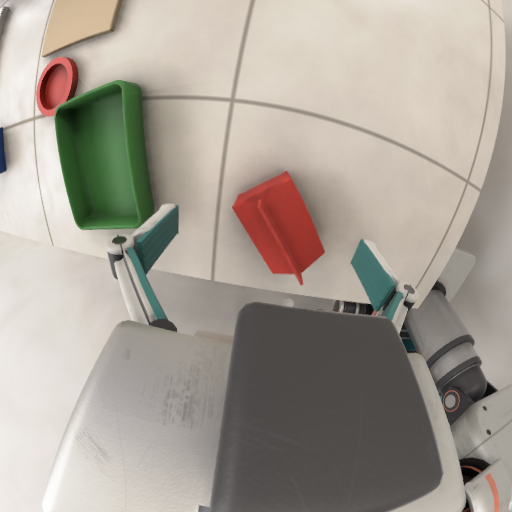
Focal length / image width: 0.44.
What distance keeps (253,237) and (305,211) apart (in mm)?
45

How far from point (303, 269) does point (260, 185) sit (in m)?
0.075

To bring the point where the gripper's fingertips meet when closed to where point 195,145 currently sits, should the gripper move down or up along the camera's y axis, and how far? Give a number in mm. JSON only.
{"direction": "up", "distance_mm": 75}

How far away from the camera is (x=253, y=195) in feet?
0.521

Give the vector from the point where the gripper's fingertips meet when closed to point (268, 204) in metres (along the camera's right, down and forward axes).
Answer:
(-0.003, -0.018, -0.024)

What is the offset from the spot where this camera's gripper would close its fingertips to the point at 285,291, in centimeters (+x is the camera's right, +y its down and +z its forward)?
(2.2, 5.6, 7.4)

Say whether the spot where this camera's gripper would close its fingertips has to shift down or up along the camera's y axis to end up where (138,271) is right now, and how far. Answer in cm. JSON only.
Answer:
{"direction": "down", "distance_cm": 2.4}

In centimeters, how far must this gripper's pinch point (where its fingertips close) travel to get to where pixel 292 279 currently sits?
8.2

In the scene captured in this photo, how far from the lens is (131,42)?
0.366 ft

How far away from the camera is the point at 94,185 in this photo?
18.3cm

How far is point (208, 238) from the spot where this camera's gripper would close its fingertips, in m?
0.072

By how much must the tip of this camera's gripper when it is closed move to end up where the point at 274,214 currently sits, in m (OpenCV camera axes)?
(0.002, -0.011, -0.020)

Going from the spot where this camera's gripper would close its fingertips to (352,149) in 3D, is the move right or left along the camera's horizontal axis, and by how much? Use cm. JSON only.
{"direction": "right", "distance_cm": 6.9}

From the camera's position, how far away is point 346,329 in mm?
34

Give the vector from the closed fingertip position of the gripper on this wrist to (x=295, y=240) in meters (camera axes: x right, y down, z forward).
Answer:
(0.018, 0.005, -0.007)

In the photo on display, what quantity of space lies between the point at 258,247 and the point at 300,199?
5.1 cm

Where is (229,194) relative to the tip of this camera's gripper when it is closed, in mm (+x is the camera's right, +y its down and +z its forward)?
(-34, -37, 19)

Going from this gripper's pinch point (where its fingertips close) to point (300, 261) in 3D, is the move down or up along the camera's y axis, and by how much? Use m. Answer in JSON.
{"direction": "down", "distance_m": 0.021}

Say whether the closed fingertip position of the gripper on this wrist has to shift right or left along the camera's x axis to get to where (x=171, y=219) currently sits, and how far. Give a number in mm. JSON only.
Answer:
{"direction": "left", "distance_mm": 72}

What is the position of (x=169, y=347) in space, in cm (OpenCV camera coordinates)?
(-2.1, 2.2, 4.8)
